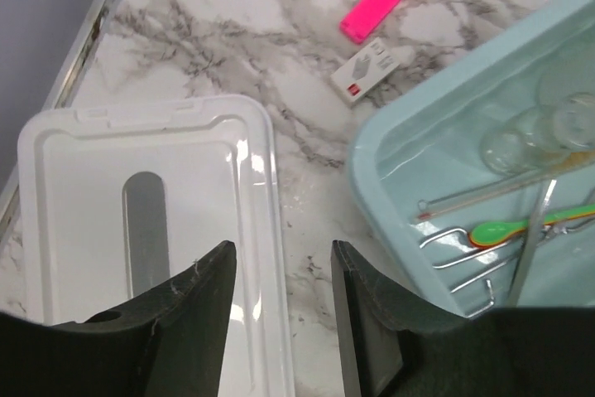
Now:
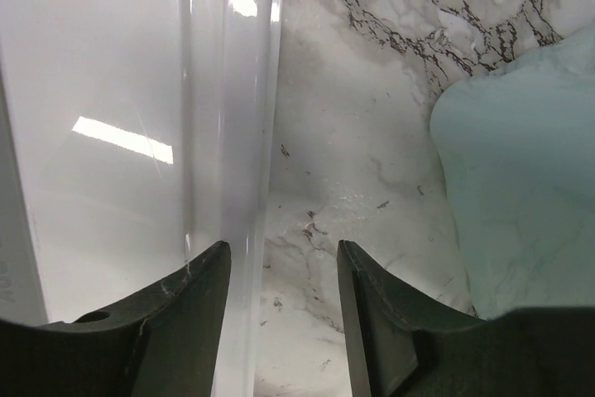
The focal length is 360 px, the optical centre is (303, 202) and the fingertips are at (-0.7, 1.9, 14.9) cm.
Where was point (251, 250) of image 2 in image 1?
[279, 283]
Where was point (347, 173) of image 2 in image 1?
[324, 231]
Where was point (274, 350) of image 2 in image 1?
[305, 356]
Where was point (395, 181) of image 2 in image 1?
[352, 231]
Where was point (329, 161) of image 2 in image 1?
[313, 226]
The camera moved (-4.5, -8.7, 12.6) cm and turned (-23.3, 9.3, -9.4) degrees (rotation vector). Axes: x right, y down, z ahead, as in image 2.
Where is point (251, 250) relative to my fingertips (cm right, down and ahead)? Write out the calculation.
Same point in image 1: (279, 283)
Lens distortion: small
Corrected for the turn = (279, 283) rotated by (23.3, -9.3, 9.4) degrees = (218, 125)
Shift in y = 125 - 250 = -125 px
Pixels from centre = 125 - 202 = -77 px
Depth = (focal length * move down - pixels from centre * move ahead) / shift = (360 * (-8.7) - (-77) * 12.6) / (-125) = (-3132 - (-970.2)) / (-125) = -2161.8 / (-125) = 17.3 cm
Right of the camera = (x - centre x) * depth / focal length = (251 - 303) * 17.3 / 360 = -2.5 cm
Down from the camera = (y - centre y) * depth / focal length = (250 - 202) * 17.3 / 360 = 2.3 cm
From the fingertips = (right, down, depth) - fingertips = (-2.5, 2.3, 17.3) - (-0.7, 1.9, 14.9) = (-1.8, 0.4, 2.4) cm
Between the fingers? no
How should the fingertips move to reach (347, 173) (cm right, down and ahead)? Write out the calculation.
Same point in image 1: (324, 231)
Lens distortion: small
Corrected for the turn = (324, 231) rotated by (23.3, -9.3, 9.4) degrees = (272, 79)
Shift in y = 79 - 173 = -94 px
Pixels from centre = 79 - 202 = -123 px
Depth = (focal length * move down - pixels from centre * move ahead) / shift = (360 * (-8.7) - (-123) * 12.6) / (-94) = (-3132 - (-1549.8)) / (-94) = -1582.2 / (-94) = 16.8 cm
Right of the camera = (x - centre x) * depth / focal length = (347 - 303) * 16.8 / 360 = 2.1 cm
Down from the camera = (y - centre y) * depth / focal length = (173 - 202) * 16.8 / 360 = -1.4 cm
From the fingertips = (right, down, depth) - fingertips = (2.1, -1.4, 16.8) - (-0.7, 1.9, 14.9) = (2.8, -3.3, 1.9) cm
Between the fingers? no
